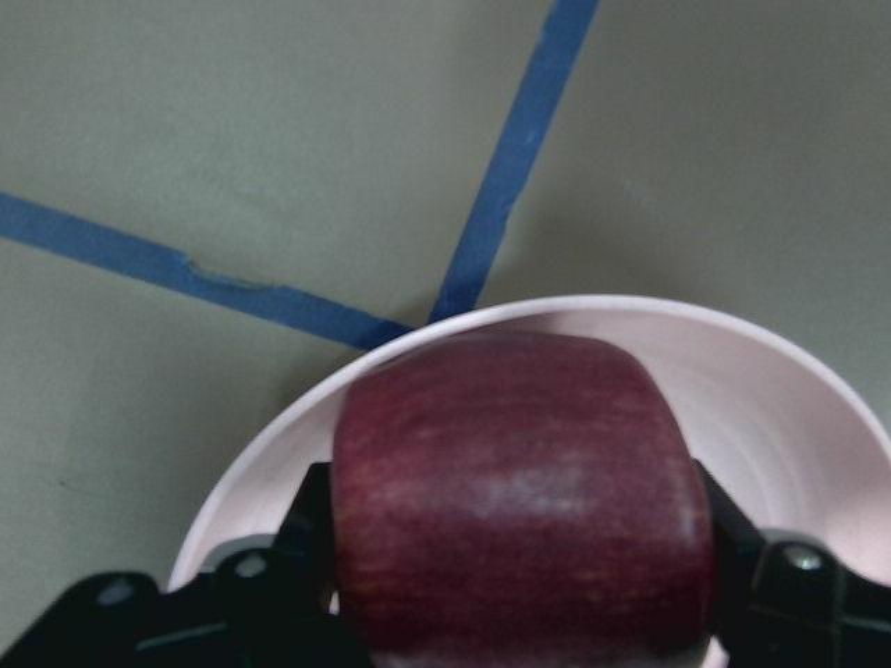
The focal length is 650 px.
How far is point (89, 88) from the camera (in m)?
0.142
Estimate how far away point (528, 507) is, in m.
0.110
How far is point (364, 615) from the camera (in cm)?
11.2
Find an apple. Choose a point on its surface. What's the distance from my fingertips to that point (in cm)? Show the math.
Where the fingertips would meet: pixel (503, 489), depth ≈ 15.9 cm
Apple: pixel (524, 522), depth ≈ 11.0 cm
Ahead = object depth - fingertip depth = 11.0 - 15.9 = -4.9 cm
Right of the fingertips ≈ 0.0 cm
Down from the fingertips ≈ -0.6 cm
Total distance = √(ahead² + right² + down²) = √((-4.9)² + 0.0² + (-0.6)²) = 4.9 cm
